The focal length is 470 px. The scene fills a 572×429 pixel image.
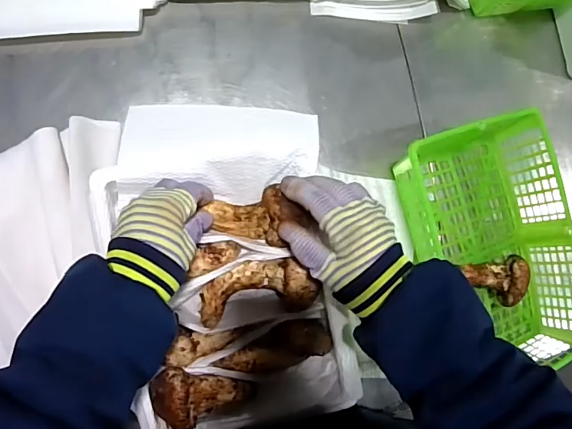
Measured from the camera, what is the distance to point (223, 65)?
0.58 metres

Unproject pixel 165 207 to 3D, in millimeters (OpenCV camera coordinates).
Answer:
(-100, -5, 383)

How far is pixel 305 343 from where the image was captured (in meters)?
0.44

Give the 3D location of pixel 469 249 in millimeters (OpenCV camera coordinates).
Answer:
(258, 49, 624)

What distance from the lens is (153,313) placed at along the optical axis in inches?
13.40

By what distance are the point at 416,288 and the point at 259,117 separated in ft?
0.77

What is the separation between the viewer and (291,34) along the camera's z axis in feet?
1.97

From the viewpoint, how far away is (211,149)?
0.46m

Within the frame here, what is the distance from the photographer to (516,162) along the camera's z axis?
0.64 meters

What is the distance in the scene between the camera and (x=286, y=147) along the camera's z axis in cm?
46.8

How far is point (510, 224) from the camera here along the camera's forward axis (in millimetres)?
636

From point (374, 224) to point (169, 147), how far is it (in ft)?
0.69

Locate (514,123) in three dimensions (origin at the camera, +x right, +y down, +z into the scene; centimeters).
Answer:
(29.9, -11.4, 55.4)

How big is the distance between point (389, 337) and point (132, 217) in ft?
0.76

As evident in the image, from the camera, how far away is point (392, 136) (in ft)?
2.06
